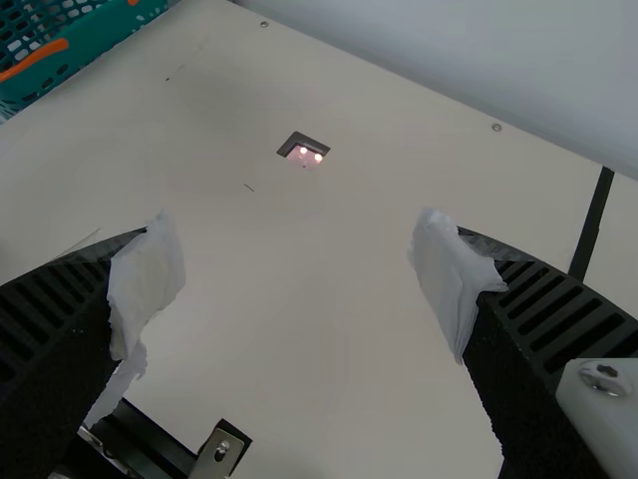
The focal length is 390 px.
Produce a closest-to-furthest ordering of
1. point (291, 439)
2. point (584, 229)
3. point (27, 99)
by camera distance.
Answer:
point (291, 439) → point (584, 229) → point (27, 99)

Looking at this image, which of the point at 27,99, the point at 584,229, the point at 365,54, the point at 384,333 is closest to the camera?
the point at 384,333

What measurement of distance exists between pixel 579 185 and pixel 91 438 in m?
0.683

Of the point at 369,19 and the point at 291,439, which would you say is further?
the point at 369,19

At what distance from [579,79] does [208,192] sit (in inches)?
21.23

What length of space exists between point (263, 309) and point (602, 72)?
547 mm

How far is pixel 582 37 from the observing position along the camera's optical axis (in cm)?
50.6

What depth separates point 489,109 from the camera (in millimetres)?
641

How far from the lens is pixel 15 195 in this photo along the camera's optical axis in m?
0.510

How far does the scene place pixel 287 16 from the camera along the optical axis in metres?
0.726

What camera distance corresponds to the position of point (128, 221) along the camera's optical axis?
1.637 feet

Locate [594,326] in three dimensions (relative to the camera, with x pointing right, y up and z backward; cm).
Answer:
(5.2, -1.7, -7.3)

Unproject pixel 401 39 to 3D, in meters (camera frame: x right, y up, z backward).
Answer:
(0.135, 0.329, -0.643)

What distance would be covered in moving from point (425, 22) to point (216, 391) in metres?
0.596

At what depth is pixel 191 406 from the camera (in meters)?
0.401

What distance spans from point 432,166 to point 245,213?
27.0 cm

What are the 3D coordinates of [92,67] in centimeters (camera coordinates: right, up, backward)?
(-36.9, 27.8, -62.8)

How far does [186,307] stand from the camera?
0.450 meters

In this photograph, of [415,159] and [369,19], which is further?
[369,19]

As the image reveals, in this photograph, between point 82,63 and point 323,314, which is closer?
point 323,314

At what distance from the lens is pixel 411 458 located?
38.8 centimetres

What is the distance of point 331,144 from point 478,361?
1.666 ft

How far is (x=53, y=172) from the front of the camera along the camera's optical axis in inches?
20.86
